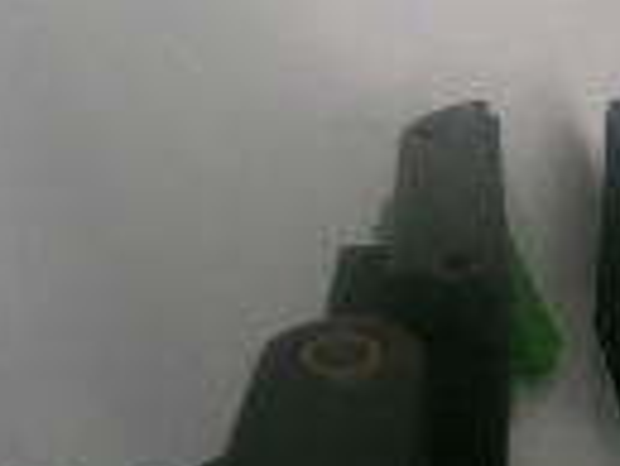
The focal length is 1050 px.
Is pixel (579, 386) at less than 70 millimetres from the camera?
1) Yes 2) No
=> 2
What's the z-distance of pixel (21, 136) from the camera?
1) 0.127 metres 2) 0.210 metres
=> 1
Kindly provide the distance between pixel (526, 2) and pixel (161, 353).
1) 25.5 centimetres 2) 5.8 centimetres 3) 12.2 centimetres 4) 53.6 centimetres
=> 2
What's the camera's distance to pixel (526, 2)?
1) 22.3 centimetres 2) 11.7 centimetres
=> 2
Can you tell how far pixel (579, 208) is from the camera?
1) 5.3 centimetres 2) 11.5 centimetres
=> 2
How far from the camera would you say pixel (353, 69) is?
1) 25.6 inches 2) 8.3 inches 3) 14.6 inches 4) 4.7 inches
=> 4
